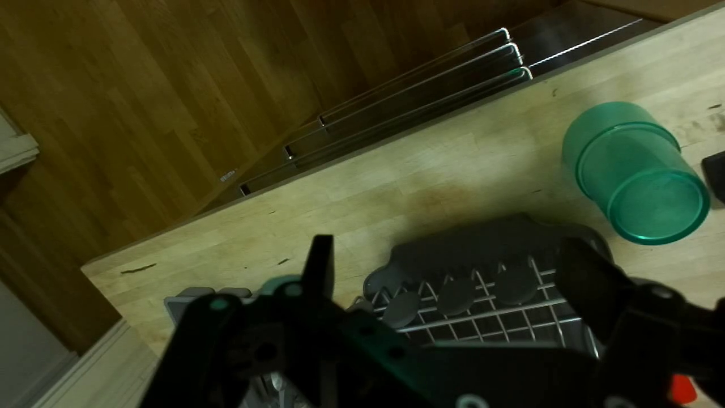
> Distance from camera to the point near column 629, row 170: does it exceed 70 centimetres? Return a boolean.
false
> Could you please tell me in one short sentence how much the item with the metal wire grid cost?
I'm sorry, but its price can't be told from the photo.
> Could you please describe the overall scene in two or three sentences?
The view looks down on a light wooden surface with a translucent green cup on it and a dark rack with metal wires near the bottom. Dark gripper parts cover much of the lower edge, and a small red item shows at the lower right. Beyond the surface there are metal rails and a brown wooden floor.
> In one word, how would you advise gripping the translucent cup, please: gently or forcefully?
Gently
